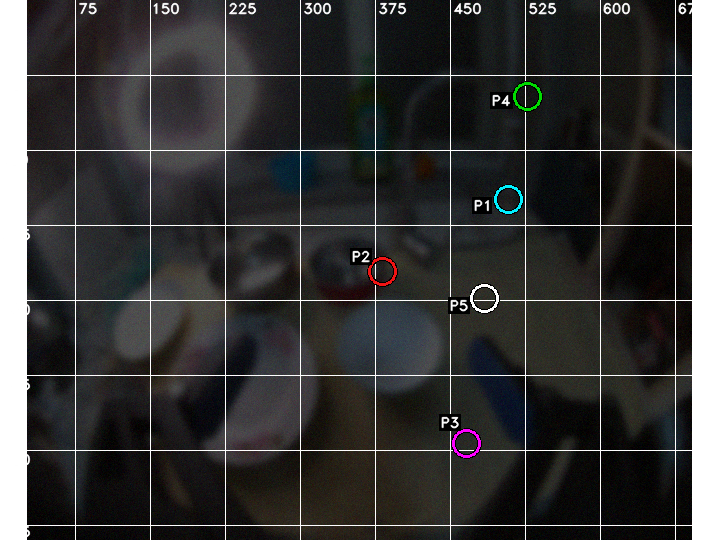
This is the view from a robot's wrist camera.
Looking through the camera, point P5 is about 351 mm away.
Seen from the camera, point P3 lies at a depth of 208 mm.
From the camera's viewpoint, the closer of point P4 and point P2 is point P2.
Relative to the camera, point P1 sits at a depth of 373 mm.
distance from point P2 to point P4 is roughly 553 mm
